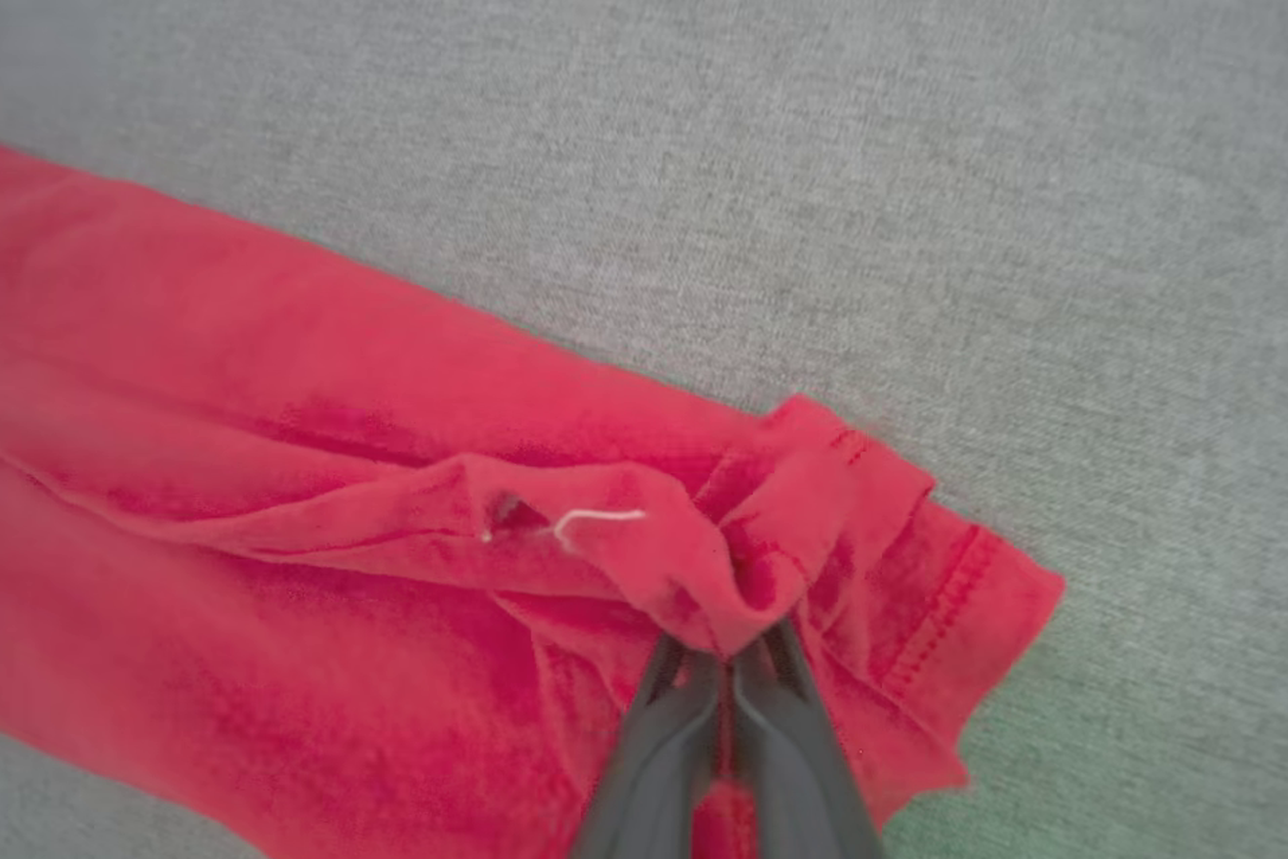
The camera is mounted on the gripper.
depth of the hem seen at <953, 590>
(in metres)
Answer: ~0.11 m
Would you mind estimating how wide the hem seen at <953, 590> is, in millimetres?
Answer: ~17 mm
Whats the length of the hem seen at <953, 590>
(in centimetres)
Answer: ~3 cm
